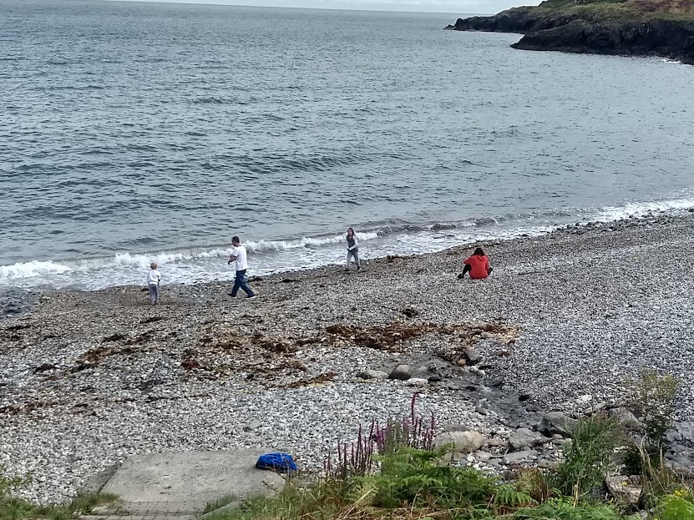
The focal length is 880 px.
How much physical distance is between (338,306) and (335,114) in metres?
42.0

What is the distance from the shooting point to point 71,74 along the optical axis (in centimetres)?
8370

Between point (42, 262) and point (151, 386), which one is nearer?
point (151, 386)

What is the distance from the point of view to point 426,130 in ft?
177

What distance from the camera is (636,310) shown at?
17.8 metres

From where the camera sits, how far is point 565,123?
5566 centimetres

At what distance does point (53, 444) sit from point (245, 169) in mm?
29746

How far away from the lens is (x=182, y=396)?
48.5ft

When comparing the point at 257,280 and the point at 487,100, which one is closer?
the point at 257,280

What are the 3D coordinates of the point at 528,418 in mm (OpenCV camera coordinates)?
(2587, 2267, 12259)

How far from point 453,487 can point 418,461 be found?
0.60m

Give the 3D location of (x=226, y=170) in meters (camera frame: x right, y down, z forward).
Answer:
(-5.39, -4.05, 41.01)

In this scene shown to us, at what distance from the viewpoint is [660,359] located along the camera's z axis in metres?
13.9

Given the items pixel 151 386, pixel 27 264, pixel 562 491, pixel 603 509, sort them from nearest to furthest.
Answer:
1. pixel 603 509
2. pixel 562 491
3. pixel 151 386
4. pixel 27 264

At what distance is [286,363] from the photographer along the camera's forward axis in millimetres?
16277

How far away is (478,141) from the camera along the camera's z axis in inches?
1965

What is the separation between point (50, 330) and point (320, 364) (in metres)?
7.64

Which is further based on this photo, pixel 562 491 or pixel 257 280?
pixel 257 280

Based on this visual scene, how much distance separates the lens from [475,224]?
32.3 m

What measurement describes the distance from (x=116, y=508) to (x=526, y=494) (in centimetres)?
484

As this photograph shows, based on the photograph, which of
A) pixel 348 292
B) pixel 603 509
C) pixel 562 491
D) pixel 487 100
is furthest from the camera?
pixel 487 100

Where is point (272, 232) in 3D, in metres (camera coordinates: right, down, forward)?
(-2.54, -0.95, 31.25)

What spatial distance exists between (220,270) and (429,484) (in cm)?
2147
